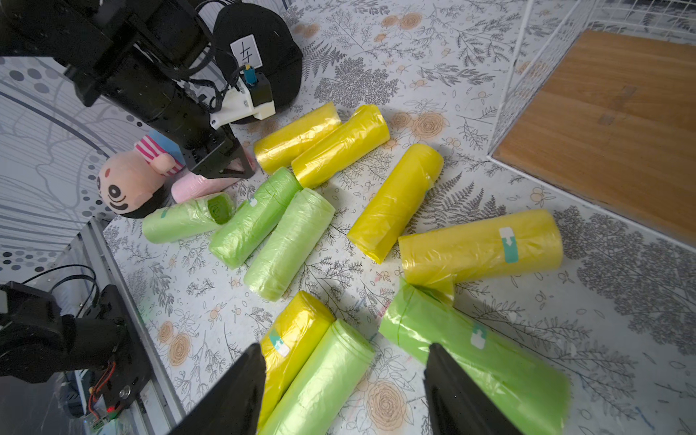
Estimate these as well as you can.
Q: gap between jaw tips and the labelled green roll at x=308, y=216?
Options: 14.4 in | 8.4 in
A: 8.4 in
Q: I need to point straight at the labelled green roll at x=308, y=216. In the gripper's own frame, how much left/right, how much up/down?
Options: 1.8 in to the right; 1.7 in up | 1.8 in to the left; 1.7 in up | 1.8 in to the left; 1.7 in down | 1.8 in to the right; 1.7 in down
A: 1.8 in to the left; 1.7 in down
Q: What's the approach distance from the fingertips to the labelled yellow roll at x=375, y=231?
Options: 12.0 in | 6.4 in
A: 6.4 in
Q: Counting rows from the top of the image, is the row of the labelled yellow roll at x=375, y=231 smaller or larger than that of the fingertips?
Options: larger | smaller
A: smaller
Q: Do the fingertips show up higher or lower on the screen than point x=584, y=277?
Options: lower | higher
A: lower
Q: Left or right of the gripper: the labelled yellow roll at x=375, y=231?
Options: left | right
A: right
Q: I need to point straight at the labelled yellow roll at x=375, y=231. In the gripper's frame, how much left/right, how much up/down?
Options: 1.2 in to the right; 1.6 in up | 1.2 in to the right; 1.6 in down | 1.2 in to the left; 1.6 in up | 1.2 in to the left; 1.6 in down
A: 1.2 in to the right; 1.6 in down
